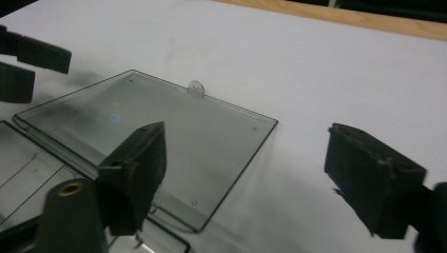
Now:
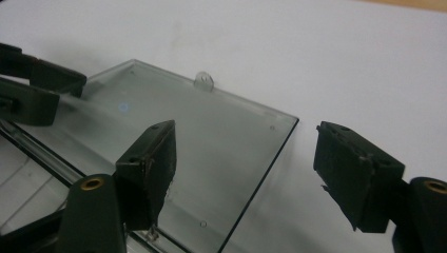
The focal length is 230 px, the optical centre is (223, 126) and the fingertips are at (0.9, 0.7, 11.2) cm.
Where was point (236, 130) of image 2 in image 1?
[223, 130]
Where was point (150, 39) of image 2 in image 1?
[147, 52]
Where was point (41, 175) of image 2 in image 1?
[47, 169]
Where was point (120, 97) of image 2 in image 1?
[120, 103]
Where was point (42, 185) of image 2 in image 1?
[47, 179]
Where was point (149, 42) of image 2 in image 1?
[146, 55]
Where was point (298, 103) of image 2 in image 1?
[282, 110]
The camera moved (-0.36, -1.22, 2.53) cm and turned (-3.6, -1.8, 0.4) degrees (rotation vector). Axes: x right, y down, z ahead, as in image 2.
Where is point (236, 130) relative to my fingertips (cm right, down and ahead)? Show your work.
In image 1: (223, 130)
Lens distortion: small
Corrected for the turn = (223, 130) rotated by (3.6, 1.8, -0.4) degrees = (230, 116)
Parallax in y = 116 - 130 = -14 px
Pixels from centre = 116 - 126 = -10 px
Depth = (focal length × move down - pixels from centre × move ahead) / parallax = (230 × (-1.22) - (-10) × 2.53) / (-14) = (-280.6 - (-25.3)) / (-14) = -255.3 / (-14) = 18.2 cm
Right of the camera = (x - centre x) × depth / focal length = (236 - 223) × 18.2 / 230 = 1.0 cm
Down from the camera = (y - centre y) × depth / focal length = (130 - 126) × 18.2 / 230 = 0.3 cm
From the fingertips = (right, down, depth) - fingertips = (1.0, 0.3, 18.2) - (0.9, 0.7, 11.2) = (0.1, -0.4, 7.0) cm
Between the fingers? no
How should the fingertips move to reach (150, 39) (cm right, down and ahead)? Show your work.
In image 1: (147, 52)
Lens distortion: small
Corrected for the turn = (147, 52) rotated by (3.6, 1.8, -0.4) degrees = (153, 37)
Parallax in x = 153 - 150 = 3 px, too small to triangulate
Depth ≈ 27.1 cm
Right of the camera = (x - centre x) × depth / focal length = (150 - 223) × 27.1 / 230 = -8.6 cm
Down from the camera = (y - centre y) × depth / focal length = (39 - 126) × 27.1 / 230 = -10.3 cm
From the fingertips = (right, down, depth) - fingertips = (-8.6, -10.3, 27.1) - (0.9, 0.7, 11.2) = (-9.5, -11.0, 15.9) cm
Between the fingers? no
